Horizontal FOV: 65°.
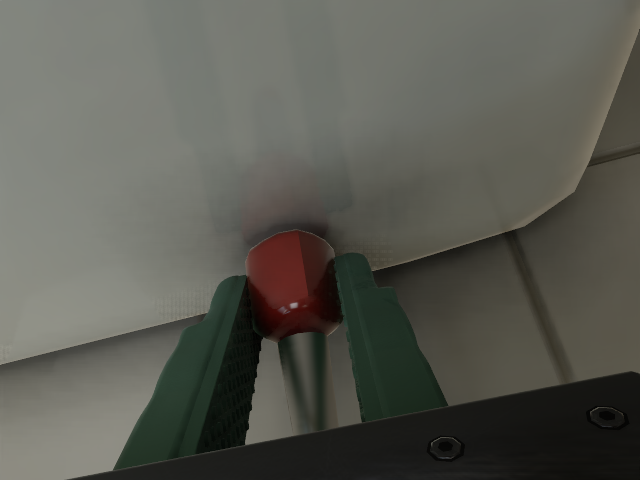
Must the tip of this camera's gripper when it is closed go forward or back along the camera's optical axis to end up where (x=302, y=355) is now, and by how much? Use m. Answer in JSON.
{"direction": "back", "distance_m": 0.028}

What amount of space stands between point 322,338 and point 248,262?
3.8cm

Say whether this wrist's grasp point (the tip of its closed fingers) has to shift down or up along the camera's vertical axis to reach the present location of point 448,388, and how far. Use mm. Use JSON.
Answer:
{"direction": "down", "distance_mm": 41}

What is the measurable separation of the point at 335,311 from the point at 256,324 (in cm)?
2.6

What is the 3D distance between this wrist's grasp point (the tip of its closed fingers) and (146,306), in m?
0.071

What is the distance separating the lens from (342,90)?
12.5 centimetres

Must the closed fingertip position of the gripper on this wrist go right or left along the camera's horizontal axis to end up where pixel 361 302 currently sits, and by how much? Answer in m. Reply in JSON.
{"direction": "right", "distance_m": 0.019}

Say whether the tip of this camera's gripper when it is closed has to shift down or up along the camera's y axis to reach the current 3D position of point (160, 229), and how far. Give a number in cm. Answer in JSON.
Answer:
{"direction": "up", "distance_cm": 2.3}

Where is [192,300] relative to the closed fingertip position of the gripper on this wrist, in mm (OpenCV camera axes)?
(-46, 5, 29)

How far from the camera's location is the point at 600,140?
246 millimetres

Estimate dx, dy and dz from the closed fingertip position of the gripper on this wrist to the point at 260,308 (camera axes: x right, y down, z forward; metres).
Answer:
(-0.011, 0.002, -0.021)

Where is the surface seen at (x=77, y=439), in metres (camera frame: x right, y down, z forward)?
(-0.114, 0.094, 0.238)

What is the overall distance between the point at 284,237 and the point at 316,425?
2.37 inches

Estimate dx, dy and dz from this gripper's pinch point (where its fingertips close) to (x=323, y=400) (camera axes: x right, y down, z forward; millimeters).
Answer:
(9, 28, -33)

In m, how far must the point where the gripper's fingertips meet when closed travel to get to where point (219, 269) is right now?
0.033

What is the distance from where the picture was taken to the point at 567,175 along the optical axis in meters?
0.179

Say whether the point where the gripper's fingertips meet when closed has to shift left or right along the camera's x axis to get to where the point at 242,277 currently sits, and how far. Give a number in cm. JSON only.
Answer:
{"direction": "left", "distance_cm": 1.9}

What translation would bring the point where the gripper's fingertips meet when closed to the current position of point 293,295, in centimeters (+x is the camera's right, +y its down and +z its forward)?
(0.0, -0.3, -2.6)

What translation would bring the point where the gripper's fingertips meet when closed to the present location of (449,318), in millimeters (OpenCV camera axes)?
(65, 14, 38)

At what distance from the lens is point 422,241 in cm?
20.1
